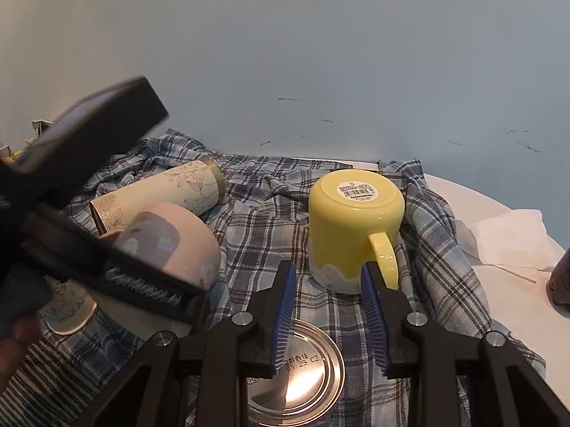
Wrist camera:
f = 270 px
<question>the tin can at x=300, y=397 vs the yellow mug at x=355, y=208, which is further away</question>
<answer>the yellow mug</answer>
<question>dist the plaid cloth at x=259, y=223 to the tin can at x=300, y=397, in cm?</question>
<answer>approx. 22.5 cm</answer>
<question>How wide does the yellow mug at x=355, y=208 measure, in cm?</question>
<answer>approx. 7.4 cm</answer>
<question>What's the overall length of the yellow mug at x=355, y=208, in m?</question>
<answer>approx. 0.114 m</answer>
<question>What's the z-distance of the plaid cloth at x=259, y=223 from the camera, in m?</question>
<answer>approx. 0.306 m</answer>
